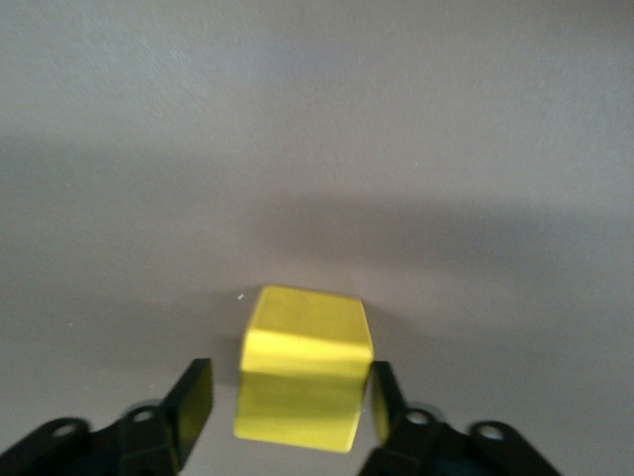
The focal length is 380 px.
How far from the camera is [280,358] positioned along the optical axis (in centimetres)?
14.9

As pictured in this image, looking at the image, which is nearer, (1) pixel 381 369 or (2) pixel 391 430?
(2) pixel 391 430

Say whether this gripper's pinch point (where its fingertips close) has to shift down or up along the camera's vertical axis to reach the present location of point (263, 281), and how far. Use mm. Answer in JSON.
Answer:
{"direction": "up", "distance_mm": 39}

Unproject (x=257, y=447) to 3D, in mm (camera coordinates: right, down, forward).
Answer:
(-36, 119, 217)

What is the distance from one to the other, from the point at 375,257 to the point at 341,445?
0.085m

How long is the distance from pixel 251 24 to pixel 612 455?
29.5 centimetres

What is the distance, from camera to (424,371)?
0.204 metres

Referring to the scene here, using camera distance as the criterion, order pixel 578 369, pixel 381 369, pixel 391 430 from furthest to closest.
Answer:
1. pixel 578 369
2. pixel 381 369
3. pixel 391 430

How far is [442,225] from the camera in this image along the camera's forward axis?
18.4 centimetres

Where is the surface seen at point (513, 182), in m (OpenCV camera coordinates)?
(0.091, -0.027, 0.179)

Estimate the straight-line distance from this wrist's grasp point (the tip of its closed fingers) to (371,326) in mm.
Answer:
53

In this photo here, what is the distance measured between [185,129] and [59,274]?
0.325 feet

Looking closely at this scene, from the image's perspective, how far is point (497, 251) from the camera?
0.187 meters

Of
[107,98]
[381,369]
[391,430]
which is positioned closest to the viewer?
[391,430]

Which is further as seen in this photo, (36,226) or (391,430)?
(36,226)

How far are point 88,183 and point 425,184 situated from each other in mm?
159

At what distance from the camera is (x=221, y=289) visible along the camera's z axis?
0.635 feet

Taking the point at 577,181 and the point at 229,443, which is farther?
the point at 229,443

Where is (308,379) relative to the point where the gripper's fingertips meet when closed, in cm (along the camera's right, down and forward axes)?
(0.6, -0.5, -1.3)

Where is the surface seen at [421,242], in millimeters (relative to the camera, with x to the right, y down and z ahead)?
(50, 1, 186)

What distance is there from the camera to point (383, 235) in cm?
18.6

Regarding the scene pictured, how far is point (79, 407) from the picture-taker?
0.211m

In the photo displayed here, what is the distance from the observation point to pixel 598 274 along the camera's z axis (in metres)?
0.190

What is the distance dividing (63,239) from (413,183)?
0.566 feet

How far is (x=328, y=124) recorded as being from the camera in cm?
17.3

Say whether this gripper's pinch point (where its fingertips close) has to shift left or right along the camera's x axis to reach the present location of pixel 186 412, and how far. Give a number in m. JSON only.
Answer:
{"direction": "left", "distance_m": 0.034}

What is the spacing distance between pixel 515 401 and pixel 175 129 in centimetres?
22.4
